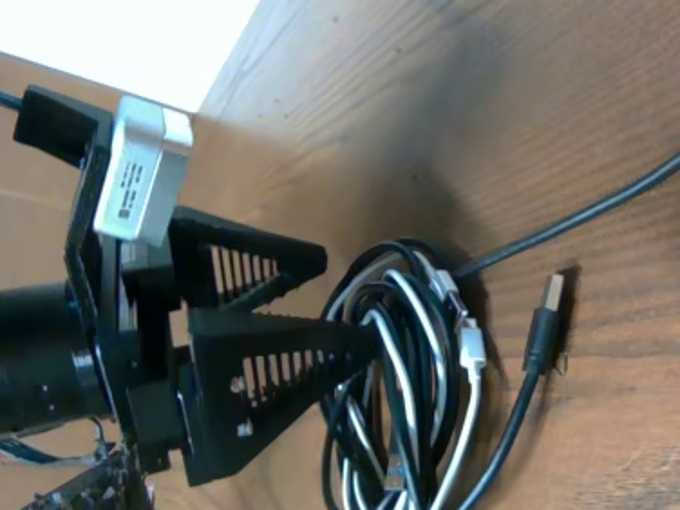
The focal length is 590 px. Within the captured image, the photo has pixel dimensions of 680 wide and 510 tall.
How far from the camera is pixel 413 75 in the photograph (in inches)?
13.10

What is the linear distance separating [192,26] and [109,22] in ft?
0.401

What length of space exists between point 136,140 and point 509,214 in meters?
0.136

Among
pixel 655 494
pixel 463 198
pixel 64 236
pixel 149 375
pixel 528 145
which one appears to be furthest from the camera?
pixel 64 236

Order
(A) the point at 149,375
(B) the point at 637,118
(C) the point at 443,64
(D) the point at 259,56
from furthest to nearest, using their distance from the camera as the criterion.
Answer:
(D) the point at 259,56 > (C) the point at 443,64 > (A) the point at 149,375 > (B) the point at 637,118

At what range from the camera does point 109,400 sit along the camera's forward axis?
21.8cm

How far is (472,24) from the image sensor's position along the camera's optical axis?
285mm

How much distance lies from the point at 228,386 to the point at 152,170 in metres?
0.074

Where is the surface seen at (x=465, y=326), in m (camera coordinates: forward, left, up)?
(0.225, -0.050, -0.028)

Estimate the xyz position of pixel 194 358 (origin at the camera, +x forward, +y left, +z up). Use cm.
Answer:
(19.5, 4.6, -3.3)

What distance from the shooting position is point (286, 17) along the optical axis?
0.631 meters

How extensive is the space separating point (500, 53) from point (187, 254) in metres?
0.169

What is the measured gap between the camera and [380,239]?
329mm

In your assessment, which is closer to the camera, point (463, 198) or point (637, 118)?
point (637, 118)

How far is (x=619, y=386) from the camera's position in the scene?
16.5cm

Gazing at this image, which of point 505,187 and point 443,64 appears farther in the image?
point 443,64

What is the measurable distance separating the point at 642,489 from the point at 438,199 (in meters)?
0.163

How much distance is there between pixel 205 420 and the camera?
20.2 cm

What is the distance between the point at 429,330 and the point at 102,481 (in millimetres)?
156

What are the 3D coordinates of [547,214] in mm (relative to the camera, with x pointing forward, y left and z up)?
(209, -77, 15)

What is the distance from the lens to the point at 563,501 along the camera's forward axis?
17.5 cm

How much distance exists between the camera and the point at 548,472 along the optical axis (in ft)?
0.601

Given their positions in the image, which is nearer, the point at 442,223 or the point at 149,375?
the point at 149,375
